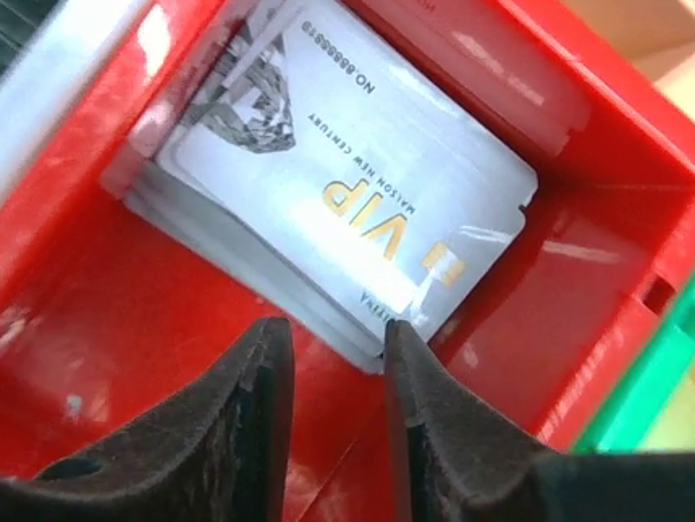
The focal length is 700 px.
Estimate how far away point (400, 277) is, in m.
0.193
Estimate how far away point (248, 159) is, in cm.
18.2
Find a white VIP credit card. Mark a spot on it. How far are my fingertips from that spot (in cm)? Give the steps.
Where the fingertips would meet: pixel (336, 334), depth ≈ 14.9 cm
White VIP credit card: pixel (340, 155), depth ≈ 18.7 cm
Ahead = object depth - fingertip depth = 18.7 - 14.9 = 3.8 cm
Right of the fingertips ≈ 0.0 cm
Down from the fingertips ≈ -4.3 cm
Straight-line distance = √(ahead² + right² + down²) = √(3.8² + 0.0² + (-4.3)²) = 5.7 cm
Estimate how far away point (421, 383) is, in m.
0.104
